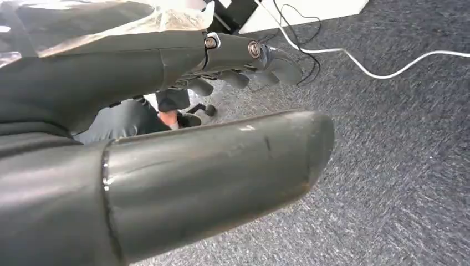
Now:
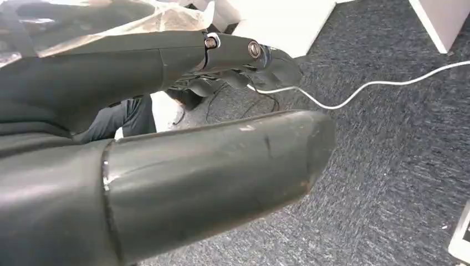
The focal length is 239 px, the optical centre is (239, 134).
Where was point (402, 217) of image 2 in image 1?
[442, 205]
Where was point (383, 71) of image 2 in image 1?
[454, 39]
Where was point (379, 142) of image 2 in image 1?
[431, 121]
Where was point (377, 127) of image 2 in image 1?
[432, 105]
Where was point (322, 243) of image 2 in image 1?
[345, 217]
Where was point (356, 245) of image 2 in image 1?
[382, 225]
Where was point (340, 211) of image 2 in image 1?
[369, 189]
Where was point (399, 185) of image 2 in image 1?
[446, 171]
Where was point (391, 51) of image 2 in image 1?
[468, 15]
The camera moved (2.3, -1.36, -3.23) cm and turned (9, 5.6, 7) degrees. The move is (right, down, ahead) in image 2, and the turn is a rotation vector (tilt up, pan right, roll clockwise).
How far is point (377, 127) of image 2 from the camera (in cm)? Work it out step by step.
Same point in image 1: (432, 105)
Lens distortion: small
Without the rotation = (432, 105) rotated by (-9, -5.6, -7) degrees = (392, 123)
Parallax in x = 392 - 377 = 15 px
Pixels from centre = 392 - 239 = 153 px
Depth = (focal length * move right - pixels from centre * move ahead) / parallax = (239 * 2.3 - 153 * (-3.23)) / 15 = (549.7 - (-494.19)) / 15 = 1043.89 / 15 = 69.6 cm
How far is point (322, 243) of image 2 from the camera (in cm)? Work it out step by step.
Same point in image 1: (345, 217)
Lens distortion: small
Without the rotation = (345, 217) rotated by (-9, -5.6, -7) degrees = (336, 244)
Parallax in x = 336 - 322 = 14 px
Pixels from centre = 336 - 239 = 97 px
Depth = (focal length * move right - pixels from centre * move ahead) / parallax = (239 * 2.3 - 97 * (-3.23)) / 14 = (549.7 - (-313.31)) / 14 = 863.01 / 14 = 61.6 cm
